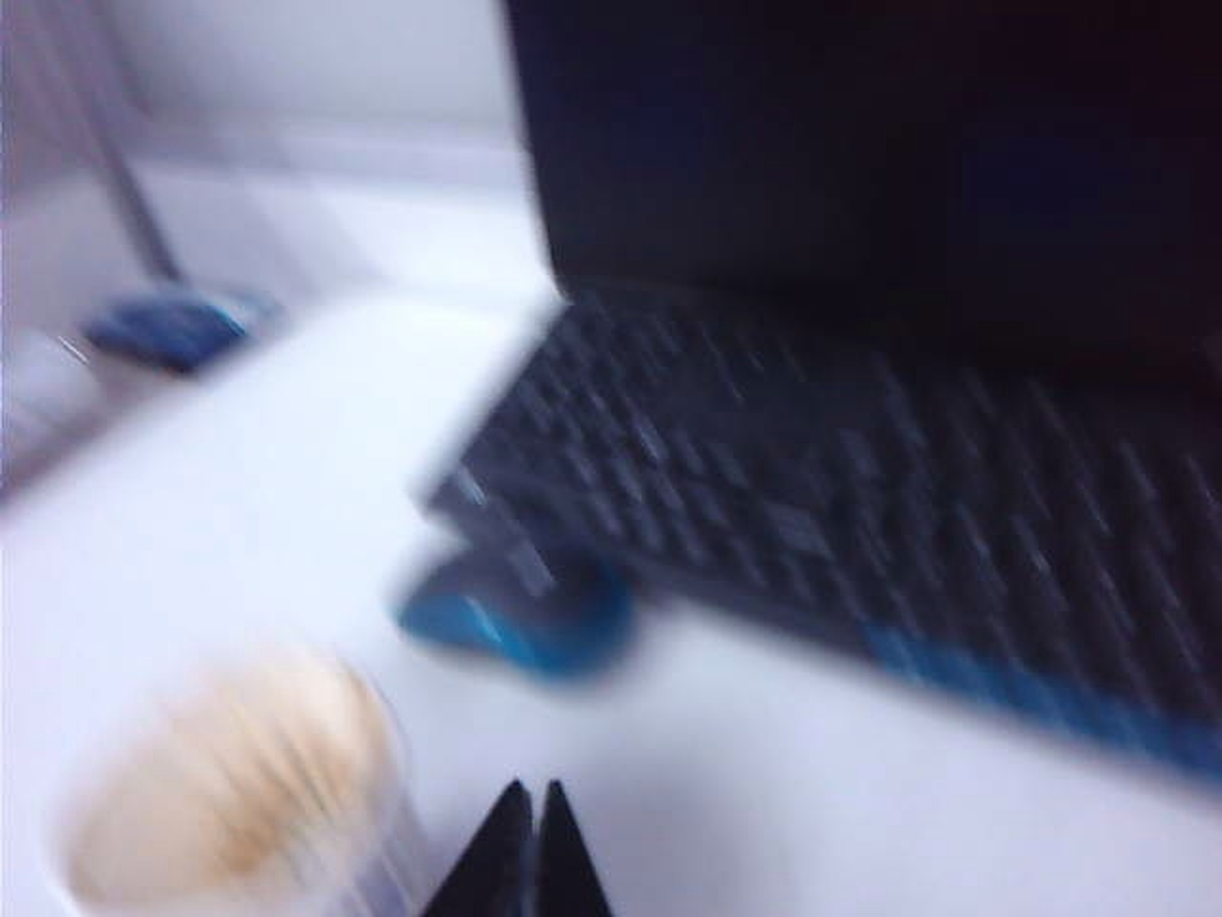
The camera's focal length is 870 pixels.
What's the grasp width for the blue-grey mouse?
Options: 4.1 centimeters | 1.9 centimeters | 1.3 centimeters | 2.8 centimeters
4.1 centimeters

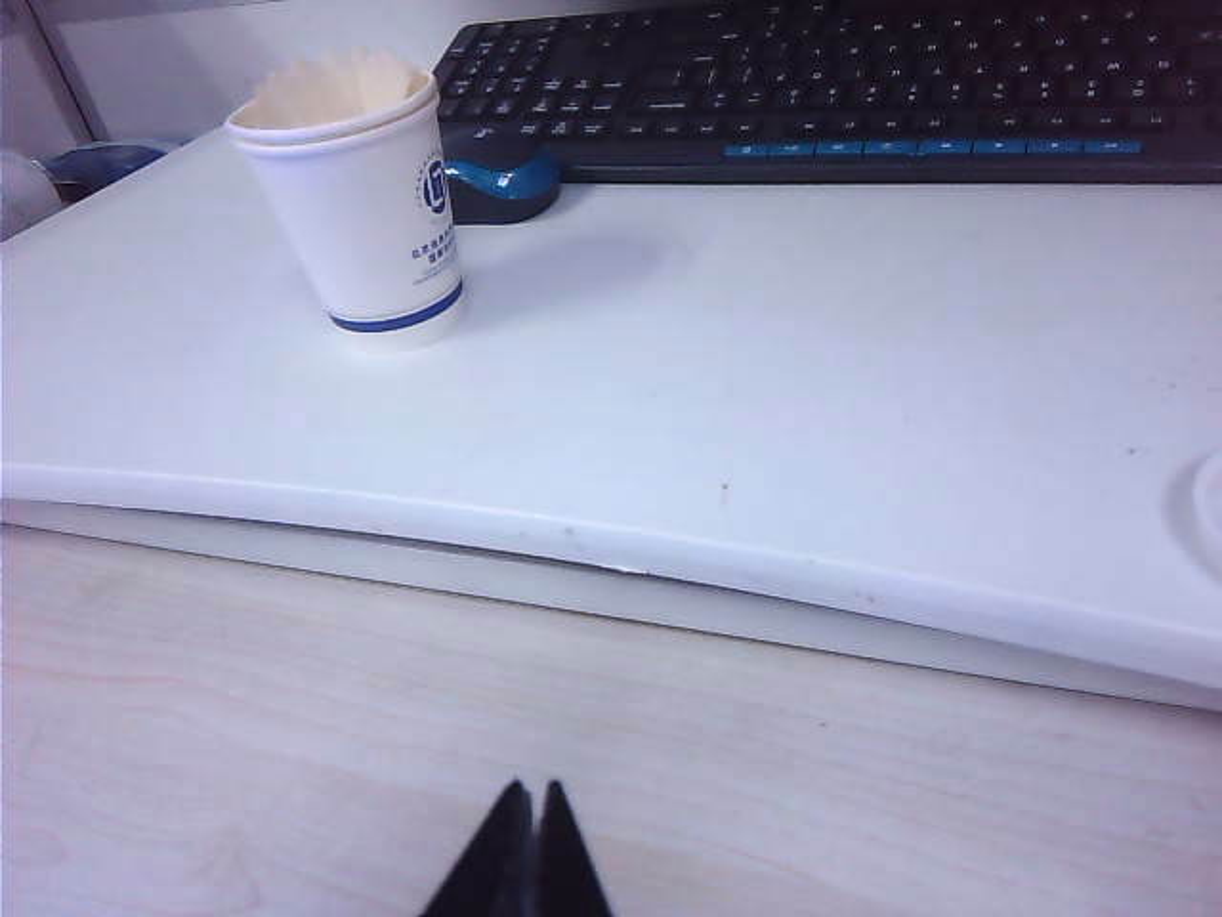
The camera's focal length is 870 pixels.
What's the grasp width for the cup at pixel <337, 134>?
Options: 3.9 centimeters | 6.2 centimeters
6.2 centimeters

